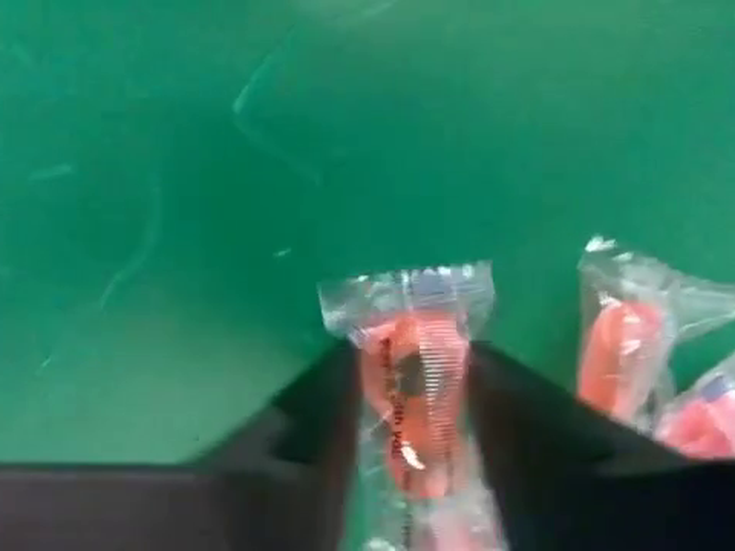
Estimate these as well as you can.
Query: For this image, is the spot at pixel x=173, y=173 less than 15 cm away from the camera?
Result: yes
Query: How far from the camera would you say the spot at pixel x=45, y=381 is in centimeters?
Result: 10.7 cm
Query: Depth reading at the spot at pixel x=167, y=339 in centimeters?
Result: 10.9 cm
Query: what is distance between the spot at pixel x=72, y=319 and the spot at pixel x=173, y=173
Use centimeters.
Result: 3.8 cm
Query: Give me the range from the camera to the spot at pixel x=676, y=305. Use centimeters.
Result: 11.8 cm
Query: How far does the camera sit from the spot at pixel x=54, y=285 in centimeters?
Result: 9.9 cm
